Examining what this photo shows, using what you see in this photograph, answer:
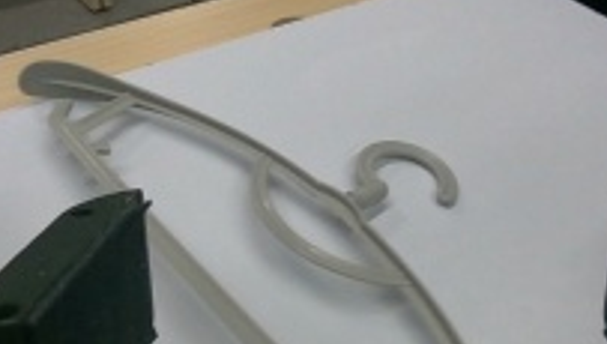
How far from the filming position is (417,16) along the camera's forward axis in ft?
1.926

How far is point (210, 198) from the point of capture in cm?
39.0

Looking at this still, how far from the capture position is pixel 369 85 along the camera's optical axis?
0.495 metres

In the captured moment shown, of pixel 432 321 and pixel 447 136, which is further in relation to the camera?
pixel 447 136

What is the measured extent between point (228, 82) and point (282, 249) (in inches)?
6.55

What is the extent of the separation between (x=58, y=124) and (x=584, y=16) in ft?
1.597

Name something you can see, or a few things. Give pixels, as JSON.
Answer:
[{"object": "hanger", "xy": [408, 151]}]

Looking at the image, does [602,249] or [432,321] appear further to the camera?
[602,249]

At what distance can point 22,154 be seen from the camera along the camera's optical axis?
1.324 ft

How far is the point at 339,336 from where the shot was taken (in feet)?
1.066

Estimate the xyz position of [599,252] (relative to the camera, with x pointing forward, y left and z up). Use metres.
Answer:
(0.385, -0.180, -0.049)

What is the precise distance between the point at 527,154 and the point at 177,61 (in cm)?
26.5

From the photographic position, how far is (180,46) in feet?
1.837

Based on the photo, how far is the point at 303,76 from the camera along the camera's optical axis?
49.6cm

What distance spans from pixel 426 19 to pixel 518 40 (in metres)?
0.084

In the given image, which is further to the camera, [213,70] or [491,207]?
[213,70]

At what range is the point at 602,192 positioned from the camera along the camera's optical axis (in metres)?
0.423

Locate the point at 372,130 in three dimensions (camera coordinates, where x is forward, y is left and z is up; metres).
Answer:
(0.455, -0.049, 0.029)
